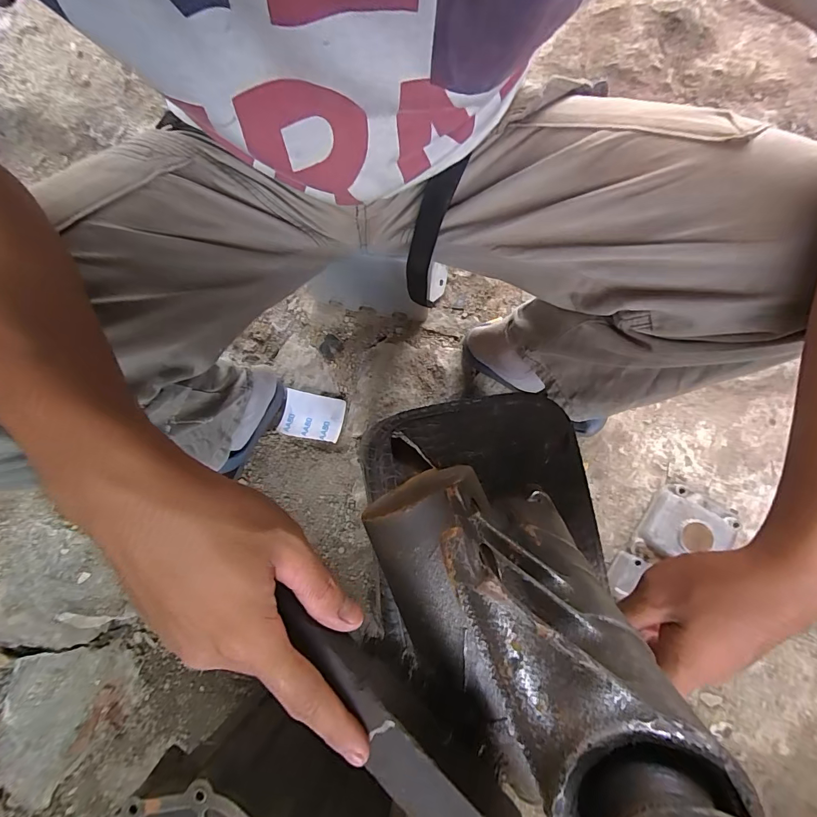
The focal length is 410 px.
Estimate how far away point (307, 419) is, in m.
0.684
